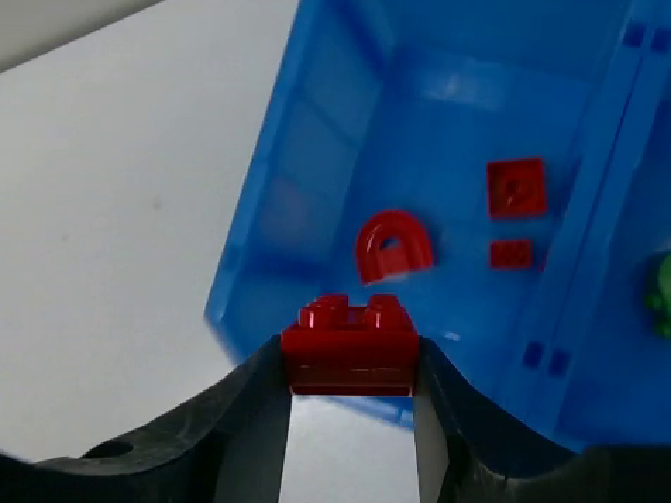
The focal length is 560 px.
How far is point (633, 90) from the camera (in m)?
0.218
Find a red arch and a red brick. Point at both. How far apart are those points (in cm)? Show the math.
Red arch: pixel (394, 245), depth ≈ 33.6 cm
Red brick: pixel (350, 344), depth ≈ 12.7 cm
Difference across the image ≈ 4.0 cm
Depth difference = 33.6 - 12.7 = 20.9 cm
Total distance = sqrt(difference across the image^2 + depth difference^2) = sqrt(4.0^2 + 20.9^2) = 21.3 cm
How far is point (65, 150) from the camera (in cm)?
41.7
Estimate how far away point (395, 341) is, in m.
0.128
